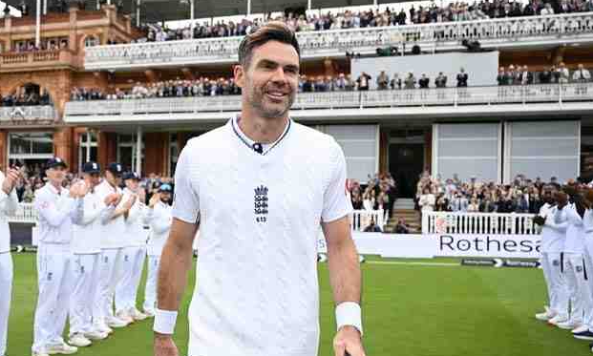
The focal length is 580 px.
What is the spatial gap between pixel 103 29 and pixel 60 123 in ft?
20.7

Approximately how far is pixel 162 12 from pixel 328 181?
38659 millimetres

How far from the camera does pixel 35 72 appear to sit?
3452cm

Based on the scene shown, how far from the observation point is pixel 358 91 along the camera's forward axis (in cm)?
2806

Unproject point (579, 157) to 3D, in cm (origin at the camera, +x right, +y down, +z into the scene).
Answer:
(1286, -92, 2715)

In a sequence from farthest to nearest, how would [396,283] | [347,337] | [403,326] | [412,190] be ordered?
[412,190] → [396,283] → [403,326] → [347,337]

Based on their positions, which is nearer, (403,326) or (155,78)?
(403,326)

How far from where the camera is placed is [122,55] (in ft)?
109

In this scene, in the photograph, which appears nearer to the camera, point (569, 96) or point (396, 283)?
point (396, 283)

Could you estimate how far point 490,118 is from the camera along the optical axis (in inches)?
1099

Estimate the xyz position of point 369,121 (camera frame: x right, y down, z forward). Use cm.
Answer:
(363, -283, 2934)

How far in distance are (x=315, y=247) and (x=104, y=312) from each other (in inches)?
298

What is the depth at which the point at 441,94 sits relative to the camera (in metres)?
27.0

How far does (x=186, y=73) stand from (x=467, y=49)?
1567 cm

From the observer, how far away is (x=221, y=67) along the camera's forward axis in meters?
33.4

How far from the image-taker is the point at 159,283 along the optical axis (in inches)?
108

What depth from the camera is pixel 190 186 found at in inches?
109

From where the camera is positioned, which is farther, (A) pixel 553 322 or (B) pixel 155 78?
(B) pixel 155 78

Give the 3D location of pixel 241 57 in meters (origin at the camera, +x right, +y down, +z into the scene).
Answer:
(-0.27, -0.59, 2.82)

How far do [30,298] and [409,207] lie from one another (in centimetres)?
2006

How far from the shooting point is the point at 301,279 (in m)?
2.70

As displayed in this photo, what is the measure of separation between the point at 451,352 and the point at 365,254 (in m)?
11.2

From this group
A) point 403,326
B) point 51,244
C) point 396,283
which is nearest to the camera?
point 51,244
